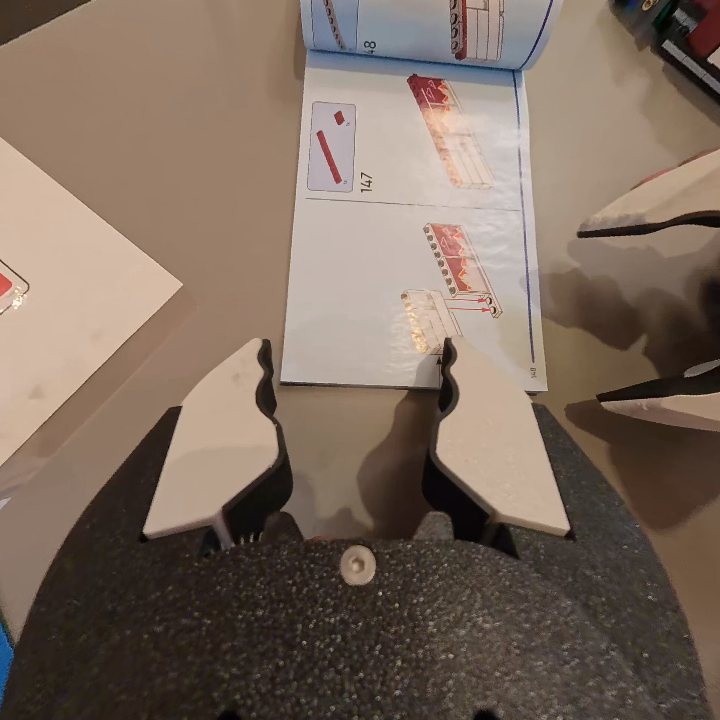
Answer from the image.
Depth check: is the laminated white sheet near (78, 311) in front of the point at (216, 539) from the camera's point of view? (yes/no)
no
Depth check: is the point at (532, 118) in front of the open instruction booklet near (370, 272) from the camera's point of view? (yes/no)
no
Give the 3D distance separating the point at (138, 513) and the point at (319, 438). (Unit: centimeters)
8.4 centimeters
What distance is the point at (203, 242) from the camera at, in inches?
6.1 inches
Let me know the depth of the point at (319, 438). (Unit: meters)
0.141 meters
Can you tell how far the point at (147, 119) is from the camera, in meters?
0.163 meters
